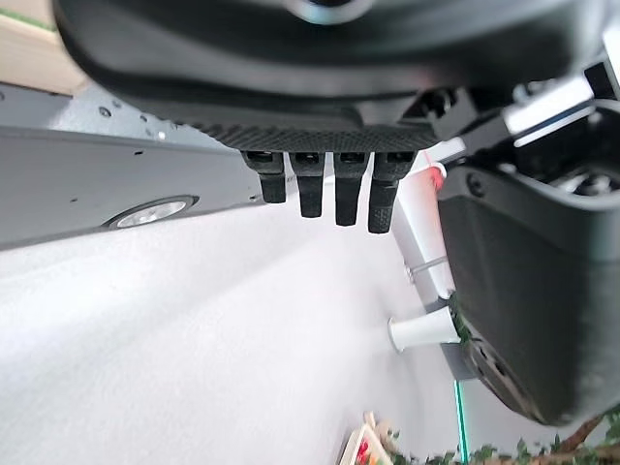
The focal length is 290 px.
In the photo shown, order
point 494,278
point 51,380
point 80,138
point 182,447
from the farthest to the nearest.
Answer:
point 182,447 → point 51,380 → point 80,138 → point 494,278

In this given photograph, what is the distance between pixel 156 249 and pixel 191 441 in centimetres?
44.7

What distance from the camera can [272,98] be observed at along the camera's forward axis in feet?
0.18

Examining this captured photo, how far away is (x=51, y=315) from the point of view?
50.8 cm

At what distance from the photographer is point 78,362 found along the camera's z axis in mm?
519

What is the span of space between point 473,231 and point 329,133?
4.0 cm

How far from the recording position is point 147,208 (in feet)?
1.95

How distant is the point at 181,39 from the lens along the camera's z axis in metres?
0.05

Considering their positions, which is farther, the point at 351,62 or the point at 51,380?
the point at 51,380

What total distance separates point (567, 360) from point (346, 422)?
129.3cm

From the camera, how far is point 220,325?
2.684ft

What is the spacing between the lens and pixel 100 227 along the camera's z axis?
59.0 centimetres

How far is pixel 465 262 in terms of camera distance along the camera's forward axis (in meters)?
0.08

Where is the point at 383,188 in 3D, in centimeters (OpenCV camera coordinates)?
(2.8, -2.6, 13.8)

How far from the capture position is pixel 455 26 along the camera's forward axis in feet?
0.14

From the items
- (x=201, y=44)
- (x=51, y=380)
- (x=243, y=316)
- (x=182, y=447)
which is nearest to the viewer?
(x=201, y=44)

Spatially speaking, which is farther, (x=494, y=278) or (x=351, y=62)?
(x=494, y=278)

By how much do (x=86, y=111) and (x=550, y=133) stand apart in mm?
373

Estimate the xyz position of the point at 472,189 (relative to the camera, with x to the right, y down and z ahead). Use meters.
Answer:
(0.032, -0.012, 0.064)

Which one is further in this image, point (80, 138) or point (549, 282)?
point (80, 138)

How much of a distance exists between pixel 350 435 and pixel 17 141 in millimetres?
1277

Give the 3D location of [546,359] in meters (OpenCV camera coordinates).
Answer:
(0.050, 0.027, 0.066)
